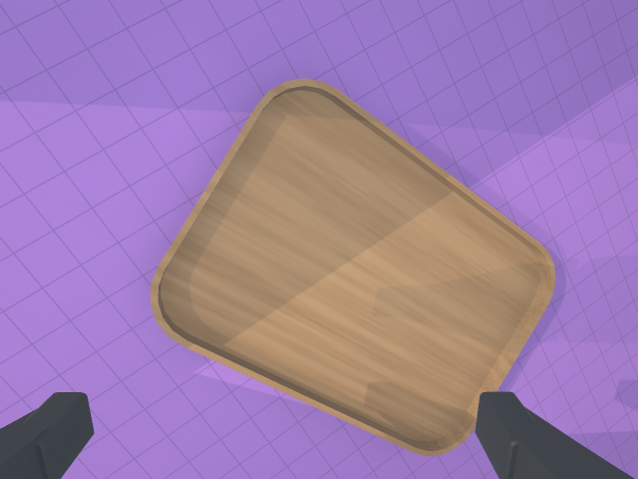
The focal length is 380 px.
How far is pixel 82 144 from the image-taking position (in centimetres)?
16.0

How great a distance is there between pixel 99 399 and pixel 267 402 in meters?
0.078

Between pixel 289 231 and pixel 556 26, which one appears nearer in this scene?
pixel 289 231

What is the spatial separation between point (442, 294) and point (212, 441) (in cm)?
14.0

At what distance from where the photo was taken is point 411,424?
0.216 metres

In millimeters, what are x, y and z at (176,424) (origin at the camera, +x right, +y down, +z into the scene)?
(-69, 90, 186)

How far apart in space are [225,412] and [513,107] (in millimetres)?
219

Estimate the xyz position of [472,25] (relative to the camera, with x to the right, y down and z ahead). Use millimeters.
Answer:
(78, -109, 195)

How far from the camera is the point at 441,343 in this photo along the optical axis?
213 millimetres

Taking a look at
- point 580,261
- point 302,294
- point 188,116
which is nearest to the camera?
point 188,116

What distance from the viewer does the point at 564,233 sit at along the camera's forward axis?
0.745ft

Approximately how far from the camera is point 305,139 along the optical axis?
0.179 m

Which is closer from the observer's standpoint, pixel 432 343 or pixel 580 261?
pixel 432 343

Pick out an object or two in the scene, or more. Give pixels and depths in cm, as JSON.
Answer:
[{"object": "tray", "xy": [352, 272], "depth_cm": 19.4}]

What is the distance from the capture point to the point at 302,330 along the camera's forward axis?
0.192m

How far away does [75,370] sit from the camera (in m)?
0.172

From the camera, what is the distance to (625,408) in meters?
0.260

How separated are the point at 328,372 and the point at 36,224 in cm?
14.9
